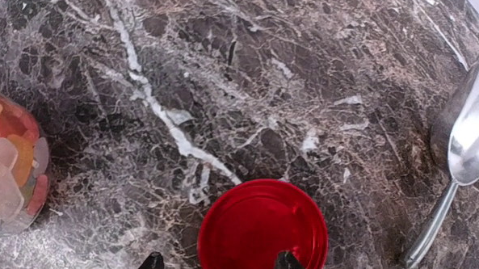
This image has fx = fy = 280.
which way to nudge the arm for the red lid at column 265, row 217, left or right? Right.
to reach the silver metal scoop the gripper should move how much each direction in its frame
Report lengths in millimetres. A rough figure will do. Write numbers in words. Right one hundred fifty-one millimetres, up twenty-four millimetres, forward fifty-four millimetres.
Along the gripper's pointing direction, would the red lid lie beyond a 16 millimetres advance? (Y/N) Y.
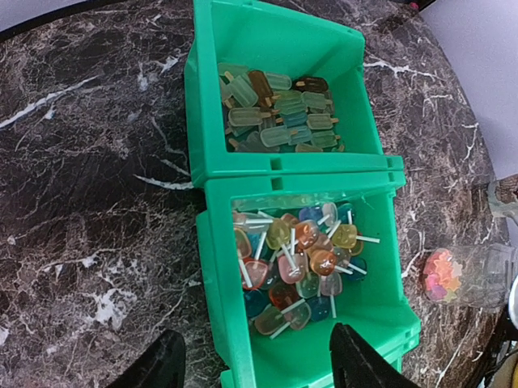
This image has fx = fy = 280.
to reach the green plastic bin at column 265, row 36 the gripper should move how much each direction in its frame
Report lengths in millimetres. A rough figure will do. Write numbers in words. Right six millimetres, up one hundred twenty millimetres, forward one hundred fifty-three millimetres.
